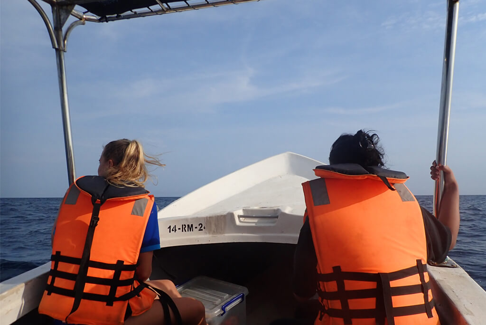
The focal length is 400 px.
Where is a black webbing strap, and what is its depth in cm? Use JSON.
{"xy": [85, 259], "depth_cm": 144.4}
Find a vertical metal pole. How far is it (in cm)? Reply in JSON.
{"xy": [64, 101], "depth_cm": 225.6}
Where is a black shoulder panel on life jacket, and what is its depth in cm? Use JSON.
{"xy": [363, 170], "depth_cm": 139.3}
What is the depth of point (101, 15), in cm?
243.7
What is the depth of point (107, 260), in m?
1.464
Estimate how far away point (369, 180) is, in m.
1.432
